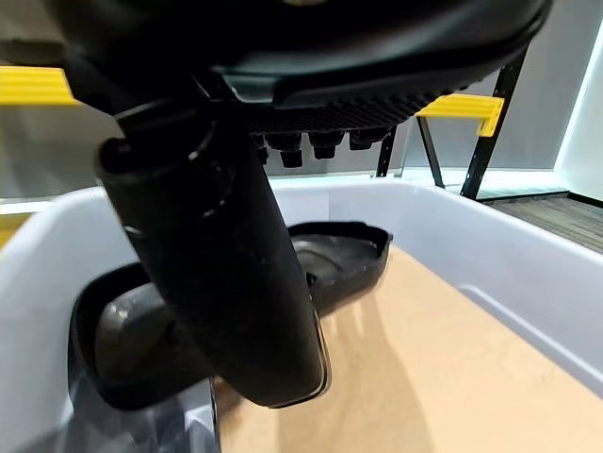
In terms of depth, which comes first from the camera: the surface at (317, 128) or the surface at (86, 85)? The surface at (86, 85)
Quick one: depth of the surface at (486, 69) (meters)? ~0.047 m
In this picture, how far from the camera is the surface at (275, 219) (meters)? ~0.062 m
Find the depth of the surface at (274, 365). Measure in meters. ~0.072 m
From where this photo was taken, how far away is the surface at (476, 69) (meters)? ~0.047 m
How far is the surface at (246, 309) from me, looking through this camera (meters)? ~0.061 m
